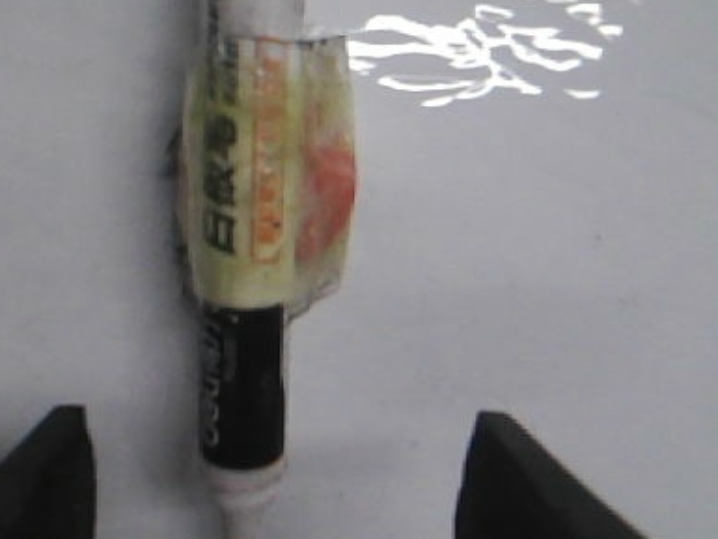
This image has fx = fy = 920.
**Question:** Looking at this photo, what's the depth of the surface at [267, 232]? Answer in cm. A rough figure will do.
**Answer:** 14 cm.

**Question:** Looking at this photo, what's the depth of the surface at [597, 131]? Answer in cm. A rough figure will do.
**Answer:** 16 cm.

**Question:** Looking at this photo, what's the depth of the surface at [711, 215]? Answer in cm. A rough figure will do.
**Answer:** 17 cm.

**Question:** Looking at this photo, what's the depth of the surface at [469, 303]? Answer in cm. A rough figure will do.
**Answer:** 17 cm.

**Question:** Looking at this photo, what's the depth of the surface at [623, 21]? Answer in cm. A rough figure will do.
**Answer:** 16 cm.

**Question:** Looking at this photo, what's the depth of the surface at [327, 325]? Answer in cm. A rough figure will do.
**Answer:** 17 cm.

